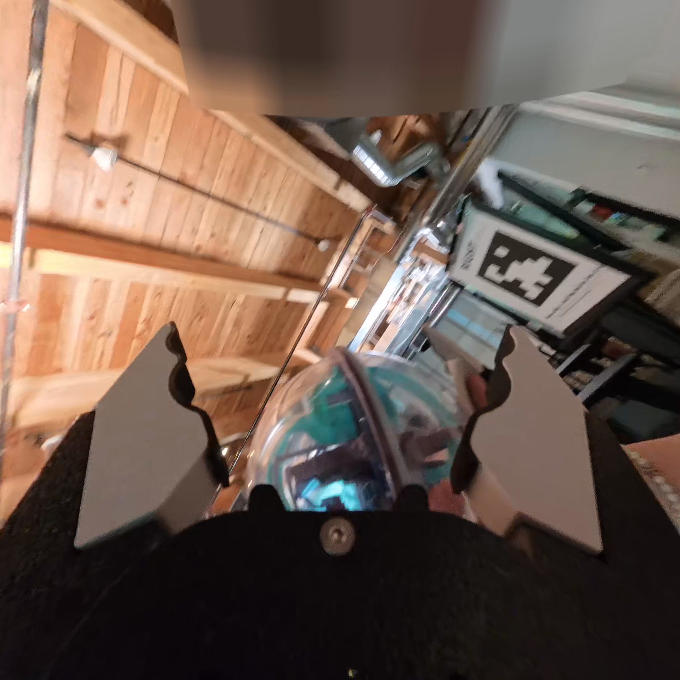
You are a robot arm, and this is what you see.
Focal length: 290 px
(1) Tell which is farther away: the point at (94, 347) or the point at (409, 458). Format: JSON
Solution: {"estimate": "point at (94, 347)"}
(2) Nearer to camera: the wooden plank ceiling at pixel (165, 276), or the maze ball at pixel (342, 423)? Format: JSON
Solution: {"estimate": "maze ball"}
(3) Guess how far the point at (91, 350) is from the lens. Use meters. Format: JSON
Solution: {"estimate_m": 2.46}
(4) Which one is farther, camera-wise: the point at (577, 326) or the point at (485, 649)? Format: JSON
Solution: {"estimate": "point at (577, 326)"}
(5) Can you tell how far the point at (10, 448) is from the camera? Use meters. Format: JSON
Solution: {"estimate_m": 2.48}
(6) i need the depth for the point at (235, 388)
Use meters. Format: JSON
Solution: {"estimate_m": 4.28}
